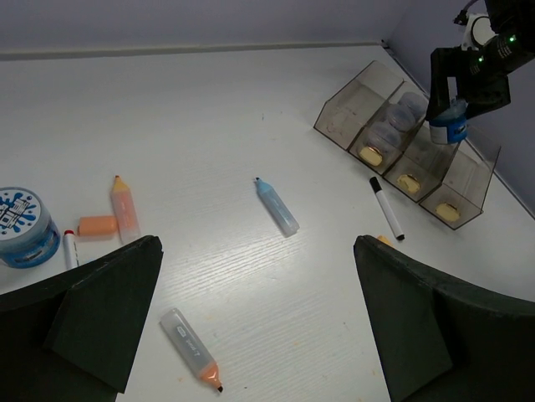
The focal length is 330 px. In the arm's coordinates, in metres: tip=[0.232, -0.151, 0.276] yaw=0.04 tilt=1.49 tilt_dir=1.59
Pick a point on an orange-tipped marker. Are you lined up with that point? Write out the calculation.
Orange-tipped marker: at (173, 322)
Going straight down, the gripper lands at: (204, 349)
Offset right in the picture: about -0.037 m
Offset up in the picture: about 0.026 m
Picture right, in the arm's axes = (cos(yaw), sin(yaw)) = (cos(0.04), sin(0.04)) = (0.999, 0.040)
Picture up, in the arm's axes = (-sin(yaw), cos(yaw)) = (-0.040, 0.999)
Move = offset right * picture right + offset up * picture up = -0.037 * (0.999, 0.040) + 0.026 * (-0.040, 0.999) = (-0.038, 0.024) m
Goal = tip + move = (0.232, -0.151) + (-0.038, 0.024) = (0.194, -0.127) m
Distance to move = sqrt((-0.038)^2 + 0.024^2) = 0.045 m
Lined up (within 0.02 m)? 0.045 >= 0.02, so no
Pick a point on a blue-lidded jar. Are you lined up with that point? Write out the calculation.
Blue-lidded jar: at (30, 238)
Going straight down, the gripper lands at: (204, 349)
Offset right in the picture: about -0.184 m
Offset up in the picture: about 0.083 m
Picture right, in the arm's axes = (cos(yaw), sin(yaw)) = (cos(0.04), sin(0.04)) = (0.999, 0.040)
Picture up, in the arm's axes = (-sin(yaw), cos(yaw)) = (-0.040, 0.999)
Move = offset right * picture right + offset up * picture up = -0.184 * (0.999, 0.040) + 0.083 * (-0.040, 0.999) = (-0.187, 0.076) m
Goal = tip + move = (0.232, -0.151) + (-0.187, 0.076) = (0.045, -0.075) m
Distance to move = sqrt((-0.187)^2 + 0.076^2) = 0.202 m
Lined up (within 0.02 m)? 0.202 >= 0.02, so no
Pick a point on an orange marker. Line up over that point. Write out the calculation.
Orange marker: at (121, 196)
Going straight down, the gripper lands at: (204, 349)
Offset right in the picture: about -0.126 m
Offset up in the picture: about 0.177 m
Picture right, in the arm's axes = (cos(yaw), sin(yaw)) = (cos(0.04), sin(0.04)) = (0.999, 0.040)
Picture up, in the arm's axes = (-sin(yaw), cos(yaw)) = (-0.040, 0.999)
Move = offset right * picture right + offset up * picture up = -0.126 * (0.999, 0.040) + 0.177 * (-0.040, 0.999) = (-0.133, 0.172) m
Goal = tip + move = (0.232, -0.151) + (-0.133, 0.172) = (0.099, 0.021) m
Distance to move = sqrt((-0.133)^2 + 0.172^2) = 0.217 m
Lined up to begin with (within 0.02 m)? 0.217 >= 0.02, so no
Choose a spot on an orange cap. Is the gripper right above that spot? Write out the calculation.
Orange cap: at (92, 225)
Going straight down, the gripper lands at: (204, 349)
Offset right in the picture: about -0.147 m
Offset up in the picture: about 0.129 m
Picture right, in the arm's axes = (cos(yaw), sin(yaw)) = (cos(0.04), sin(0.04)) = (0.999, 0.040)
Picture up, in the arm's axes = (-sin(yaw), cos(yaw)) = (-0.040, 0.999)
Move = offset right * picture right + offset up * picture up = -0.147 * (0.999, 0.040) + 0.129 * (-0.040, 0.999) = (-0.152, 0.123) m
Goal = tip + move = (0.232, -0.151) + (-0.152, 0.123) = (0.080, -0.028) m
Distance to move = sqrt((-0.152)^2 + 0.123^2) = 0.196 m
Lined up (within 0.02 m)? 0.196 >= 0.02, so no
